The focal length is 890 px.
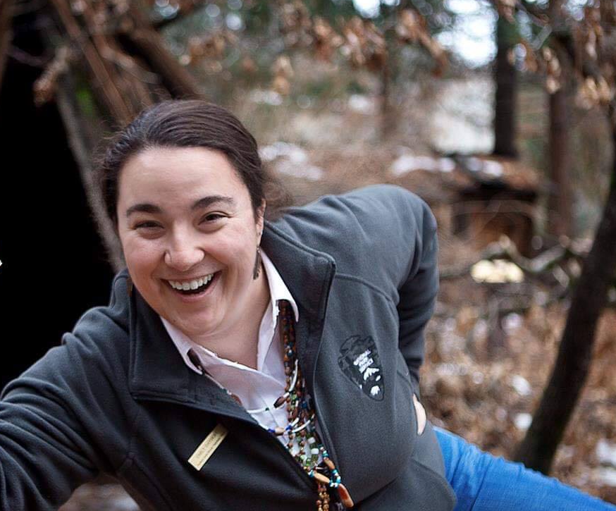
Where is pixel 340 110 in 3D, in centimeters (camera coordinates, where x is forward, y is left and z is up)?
(1609, -58, 258)

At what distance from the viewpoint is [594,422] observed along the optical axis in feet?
17.3

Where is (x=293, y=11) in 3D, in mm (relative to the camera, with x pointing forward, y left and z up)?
(4125, 68, 1110)

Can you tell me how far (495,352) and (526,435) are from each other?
1721 mm

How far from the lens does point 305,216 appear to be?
2.19 metres

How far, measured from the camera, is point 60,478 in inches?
64.4

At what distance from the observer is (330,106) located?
50.0 ft

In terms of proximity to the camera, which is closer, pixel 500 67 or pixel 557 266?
pixel 557 266

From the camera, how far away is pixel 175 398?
5.62 ft

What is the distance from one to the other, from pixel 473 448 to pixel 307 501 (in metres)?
0.71

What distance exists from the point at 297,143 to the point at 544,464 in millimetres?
8599

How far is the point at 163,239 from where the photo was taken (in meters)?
1.72

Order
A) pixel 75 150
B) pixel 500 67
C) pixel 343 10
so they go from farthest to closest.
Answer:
pixel 500 67
pixel 343 10
pixel 75 150

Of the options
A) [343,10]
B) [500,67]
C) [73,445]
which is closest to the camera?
[73,445]

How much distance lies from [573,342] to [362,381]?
7.70ft

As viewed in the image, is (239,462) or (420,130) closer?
(239,462)

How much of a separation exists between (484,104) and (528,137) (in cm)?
263

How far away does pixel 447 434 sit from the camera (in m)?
2.37

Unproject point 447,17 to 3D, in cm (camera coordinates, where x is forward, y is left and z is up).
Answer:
(831, -126, 216)

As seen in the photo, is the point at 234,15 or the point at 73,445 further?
the point at 234,15

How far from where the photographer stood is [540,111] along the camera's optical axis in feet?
60.5

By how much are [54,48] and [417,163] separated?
8.33 meters

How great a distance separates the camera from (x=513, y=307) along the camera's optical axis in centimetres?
526
